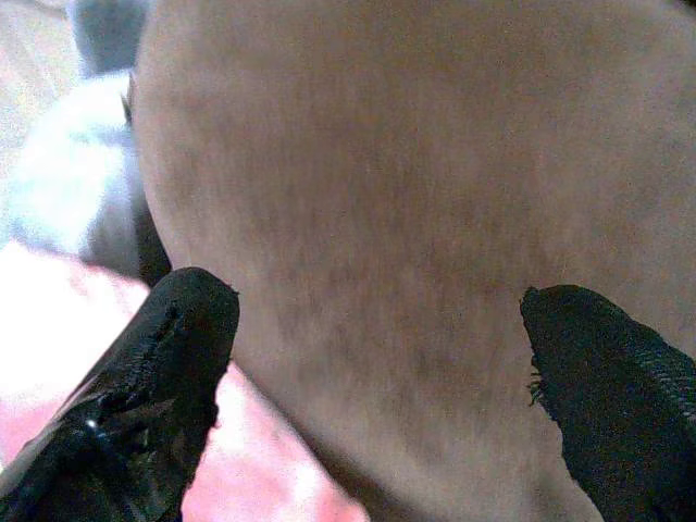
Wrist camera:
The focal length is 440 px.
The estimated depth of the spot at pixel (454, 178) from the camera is 0.21 m.
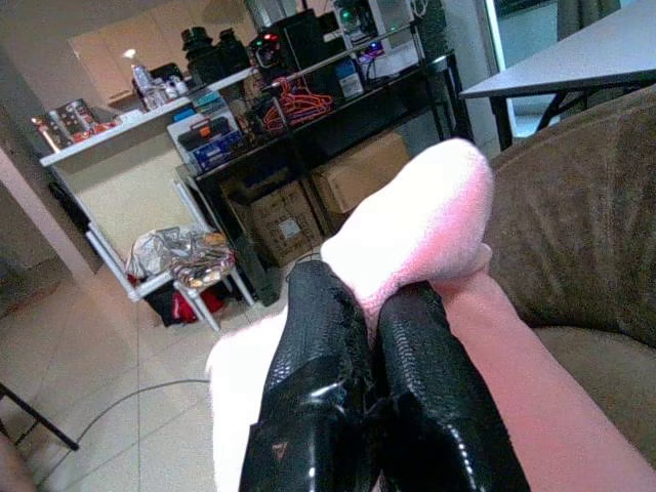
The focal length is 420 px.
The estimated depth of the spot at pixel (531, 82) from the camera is 0.88 m.
